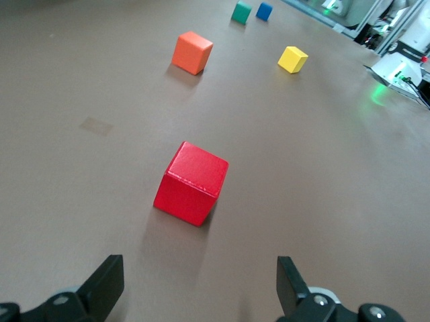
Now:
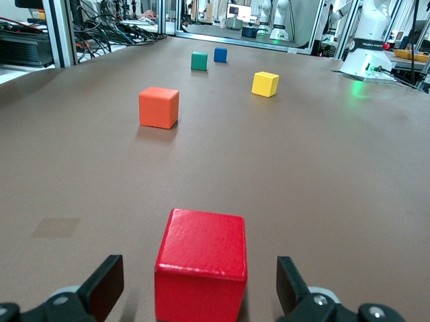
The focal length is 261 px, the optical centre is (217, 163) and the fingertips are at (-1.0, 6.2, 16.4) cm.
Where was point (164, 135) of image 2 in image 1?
[189, 80]
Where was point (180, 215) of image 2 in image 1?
[188, 146]
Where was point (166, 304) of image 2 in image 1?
[163, 197]
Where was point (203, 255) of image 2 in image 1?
[196, 175]
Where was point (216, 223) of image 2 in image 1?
[209, 159]
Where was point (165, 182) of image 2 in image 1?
[180, 119]
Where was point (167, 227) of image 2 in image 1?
[178, 151]
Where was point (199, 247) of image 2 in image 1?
[195, 170]
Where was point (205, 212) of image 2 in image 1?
[205, 151]
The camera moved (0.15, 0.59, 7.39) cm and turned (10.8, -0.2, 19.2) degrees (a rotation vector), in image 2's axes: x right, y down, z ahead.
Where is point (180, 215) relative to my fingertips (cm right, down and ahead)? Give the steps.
In image 1: (188, 146)
Lens distortion: small
Corrected for the turn = (188, 146) rotated by (-10.8, 0.2, -19.2) degrees = (193, 205)
Parallax in x = 193 - 180 = 13 px
Pixels from centre = 193 - 217 = -24 px
Depth = (focal length * move right - pixels from centre * move ahead) / parallax = (261 * 0.15 - (-24) * 7.39) / 13 = (39.15 - (-177.36)) / 13 = 216.51 / 13 = 16.7 cm
Right of the camera = (x - centre x) * depth / focal length = (180 - 217) * 16.7 / 261 = -2.4 cm
Down from the camera = (y - centre y) * depth / focal length = (215 - 163) * 16.7 / 261 = 3.3 cm
From the fingertips = (right, down, depth) - fingertips = (-2.4, 3.3, 16.7) - (-1.0, 6.2, 16.4) = (-1.4, -2.9, 0.3) cm
Between the fingers? no
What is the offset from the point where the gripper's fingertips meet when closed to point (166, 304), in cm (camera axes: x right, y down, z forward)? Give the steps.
In image 1: (163, 197)
Lens distortion: small
Corrected for the turn = (163, 197) rotated by (-10.8, 0.2, -19.2) degrees = (185, 265)
Parallax in y = 265 - 304 = -39 px
Pixels from centre = 265 - 163 = 102 px
Depth = (focal length * move down - pixels from centre * move ahead) / parallax = (261 * 0.59 - 102 * 7.39) / (-39) = (153.99 - 753.78) / (-39) = -599.79 / (-39) = 15.4 cm
Right of the camera = (x - centre x) * depth / focal length = (166 - 217) * 15.4 / 261 = -3.0 cm
Down from the camera = (y - centre y) * depth / focal length = (304 - 163) * 15.4 / 261 = 8.3 cm
From the fingertips = (right, down, depth) - fingertips = (-3.0, 8.3, 15.4) - (-1.0, 6.2, 16.4) = (-2.0, 2.1, -1.0) cm
Between the fingers? no
